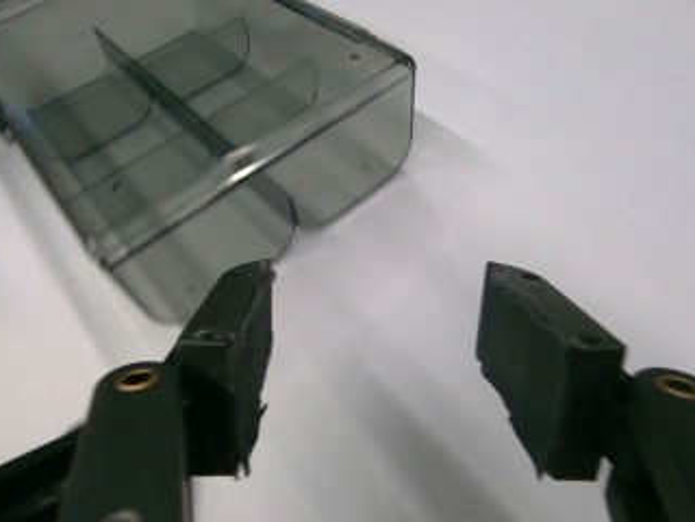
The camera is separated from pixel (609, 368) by 2.8 inches.
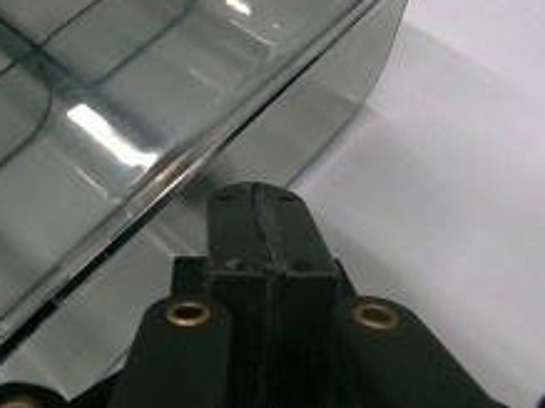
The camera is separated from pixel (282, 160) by 4.6 inches.
